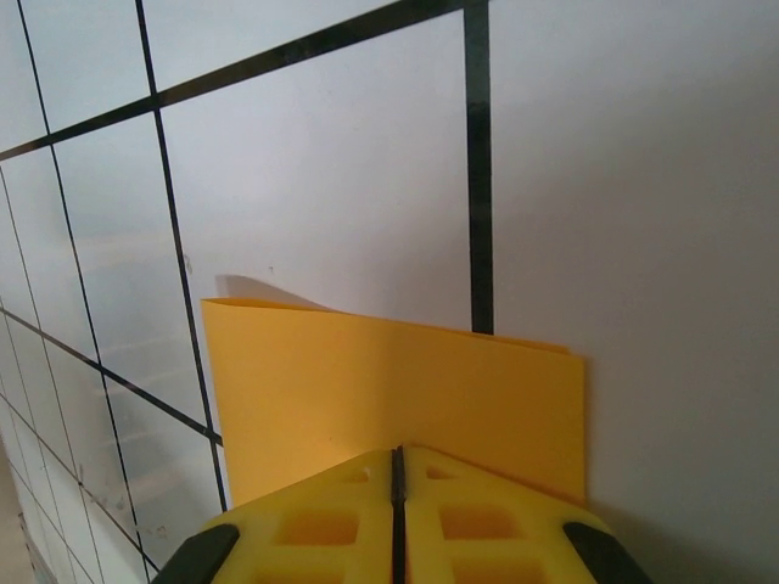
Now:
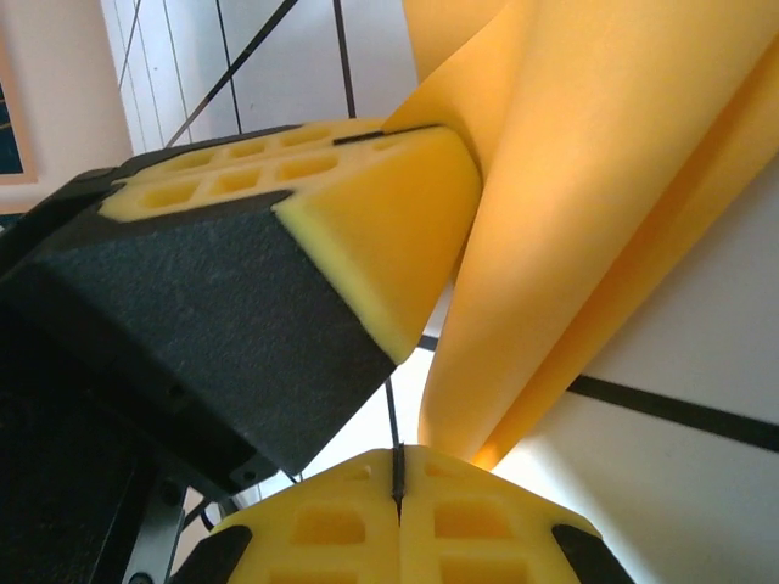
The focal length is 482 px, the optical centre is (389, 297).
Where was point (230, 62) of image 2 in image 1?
[102, 364]
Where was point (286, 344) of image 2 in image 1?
out of view
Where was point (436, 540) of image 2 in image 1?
on the gripper
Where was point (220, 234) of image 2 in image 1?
out of view
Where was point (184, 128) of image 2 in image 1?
[36, 331]
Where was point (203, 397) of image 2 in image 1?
out of view
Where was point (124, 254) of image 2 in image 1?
out of view
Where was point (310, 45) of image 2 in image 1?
[191, 460]
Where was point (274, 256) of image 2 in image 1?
out of view
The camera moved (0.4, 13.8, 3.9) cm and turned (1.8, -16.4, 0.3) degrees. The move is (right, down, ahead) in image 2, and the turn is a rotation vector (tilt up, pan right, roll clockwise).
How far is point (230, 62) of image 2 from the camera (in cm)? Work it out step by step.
Match in image 1: (102, 364)
Lens distortion: small
Corrected for the turn = (102, 364) rotated by (-1.8, 16.4, -0.3) degrees = (265, 372)
Shift in y = 372 - 62 = 310 px
Pixels from centre = 372 - 297 = 75 px
Depth = (focal length * move down - pixels from centre * move ahead) / shift = (482 * 13.8 - 75 * 3.9) / 310 = (6651.6 - 292.5) / 310 = 6359.1 / 310 = 20.5 cm
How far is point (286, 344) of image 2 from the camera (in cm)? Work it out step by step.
Match in image 1: out of view, so can't triangulate
Estimated depth ≈ 7.8 cm
